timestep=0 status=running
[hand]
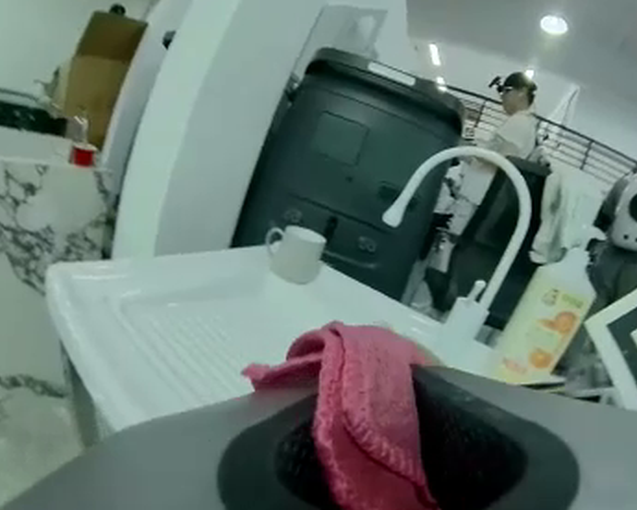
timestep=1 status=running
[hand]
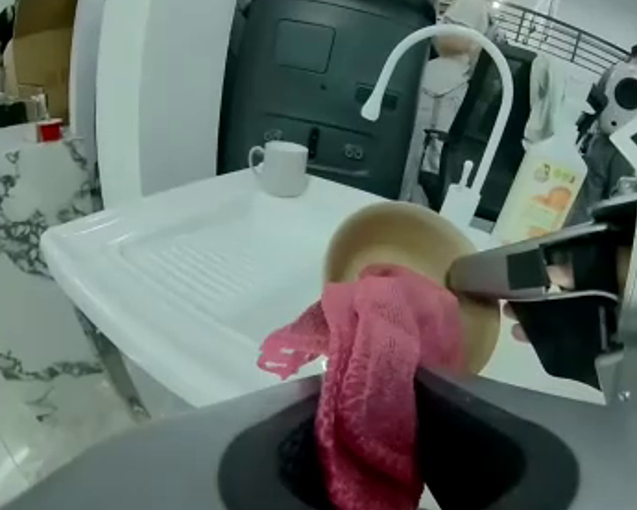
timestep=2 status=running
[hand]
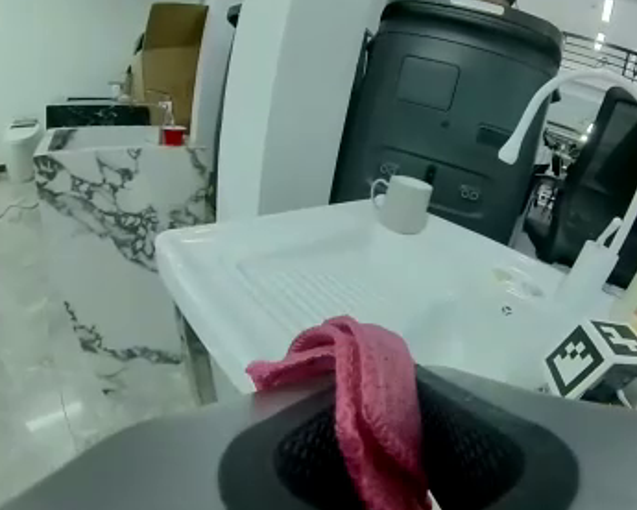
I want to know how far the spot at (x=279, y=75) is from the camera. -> ~53.1 cm
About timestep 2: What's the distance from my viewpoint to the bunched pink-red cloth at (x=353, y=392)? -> ~8.6 cm
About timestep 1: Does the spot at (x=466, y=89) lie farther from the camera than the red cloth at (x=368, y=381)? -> yes
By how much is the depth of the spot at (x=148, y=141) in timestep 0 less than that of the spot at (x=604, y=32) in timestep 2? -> 180.7 cm
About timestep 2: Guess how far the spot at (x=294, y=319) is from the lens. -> ~29.4 cm
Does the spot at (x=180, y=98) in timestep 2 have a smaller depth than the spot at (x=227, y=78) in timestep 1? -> no
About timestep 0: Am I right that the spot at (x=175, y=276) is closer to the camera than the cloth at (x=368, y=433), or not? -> no
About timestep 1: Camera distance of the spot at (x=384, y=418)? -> ~8.3 cm
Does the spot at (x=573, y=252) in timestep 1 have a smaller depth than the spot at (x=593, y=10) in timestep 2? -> yes
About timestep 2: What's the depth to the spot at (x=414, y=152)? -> ~69.1 cm
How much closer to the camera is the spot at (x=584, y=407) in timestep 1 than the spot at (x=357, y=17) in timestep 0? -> 170.1 cm
